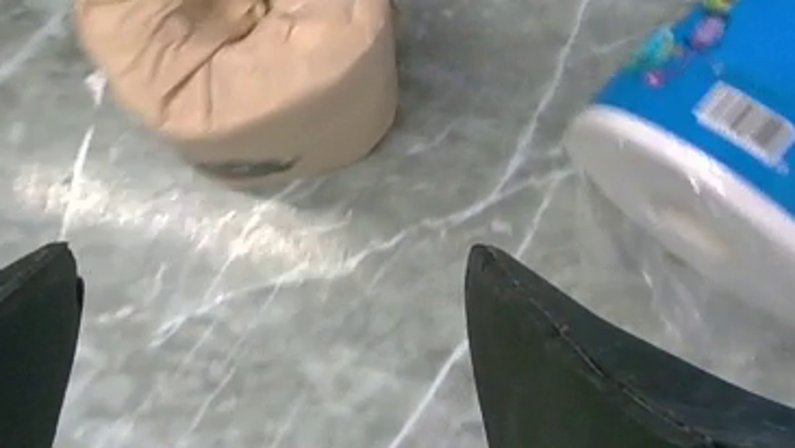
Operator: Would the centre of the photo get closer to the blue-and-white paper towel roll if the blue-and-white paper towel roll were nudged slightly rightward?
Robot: no
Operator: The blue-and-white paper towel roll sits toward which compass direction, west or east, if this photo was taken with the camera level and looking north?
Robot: east
